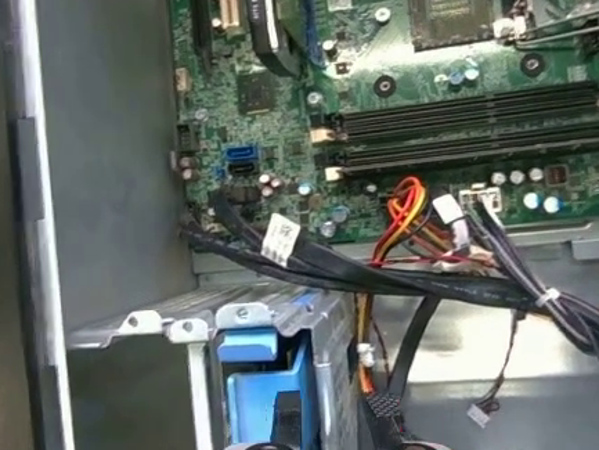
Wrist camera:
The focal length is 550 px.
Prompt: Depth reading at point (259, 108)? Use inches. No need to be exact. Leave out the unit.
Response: 12

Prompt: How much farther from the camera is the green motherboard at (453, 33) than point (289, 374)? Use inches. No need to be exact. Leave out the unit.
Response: 5

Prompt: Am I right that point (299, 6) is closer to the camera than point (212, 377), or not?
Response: no

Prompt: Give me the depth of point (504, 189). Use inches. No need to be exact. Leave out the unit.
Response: 11

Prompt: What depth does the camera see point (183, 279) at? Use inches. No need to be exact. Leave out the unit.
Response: 12

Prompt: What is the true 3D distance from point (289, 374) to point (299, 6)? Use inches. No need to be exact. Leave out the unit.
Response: 7

